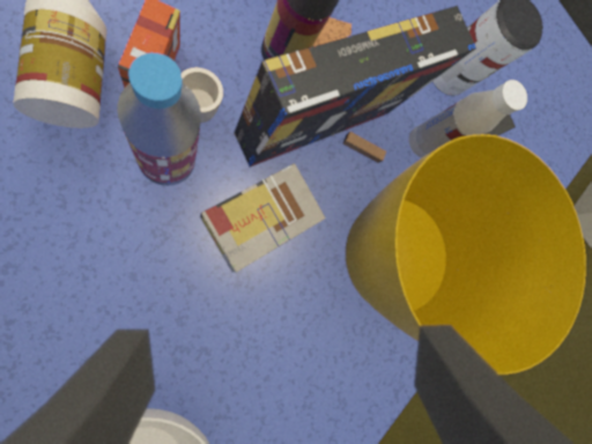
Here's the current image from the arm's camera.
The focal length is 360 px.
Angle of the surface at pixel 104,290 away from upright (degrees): 90 degrees
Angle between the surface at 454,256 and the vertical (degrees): 16 degrees
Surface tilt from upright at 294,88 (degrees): 90 degrees
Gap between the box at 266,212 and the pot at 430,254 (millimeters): 34mm
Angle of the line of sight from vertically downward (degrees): 19 degrees
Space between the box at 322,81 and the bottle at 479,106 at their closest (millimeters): 40mm
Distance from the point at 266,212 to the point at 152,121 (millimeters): 159mm
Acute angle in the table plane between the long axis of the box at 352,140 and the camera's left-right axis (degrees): 22 degrees
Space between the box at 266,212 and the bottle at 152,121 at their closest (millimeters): 41mm
